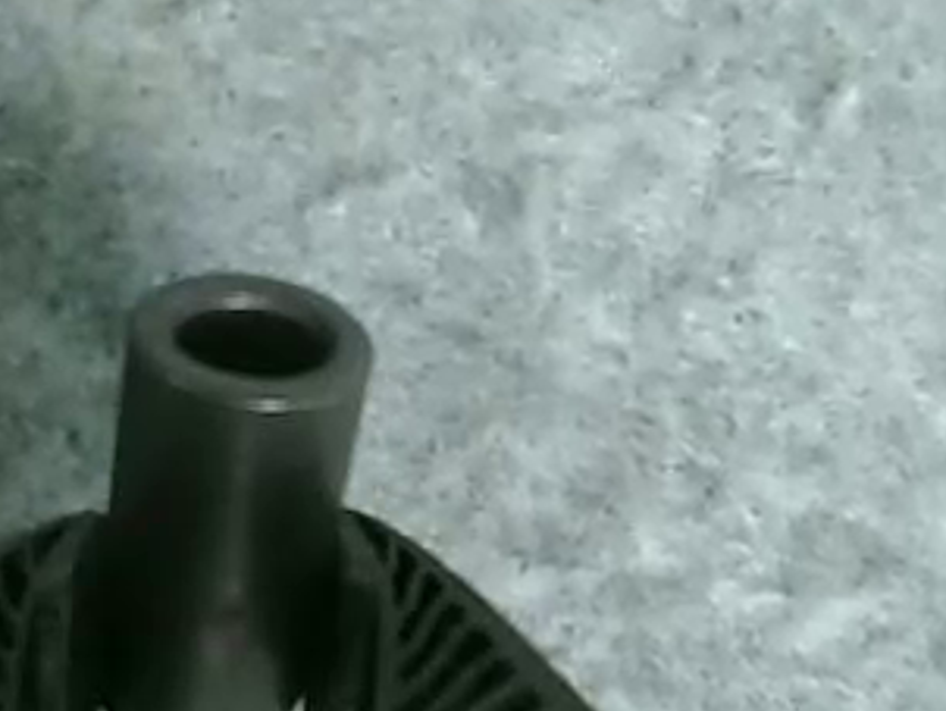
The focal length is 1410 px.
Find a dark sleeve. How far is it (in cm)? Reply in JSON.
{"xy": [227, 490], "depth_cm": 10.8}
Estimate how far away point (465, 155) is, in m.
0.168
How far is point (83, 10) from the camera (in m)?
0.163
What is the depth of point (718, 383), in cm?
16.7
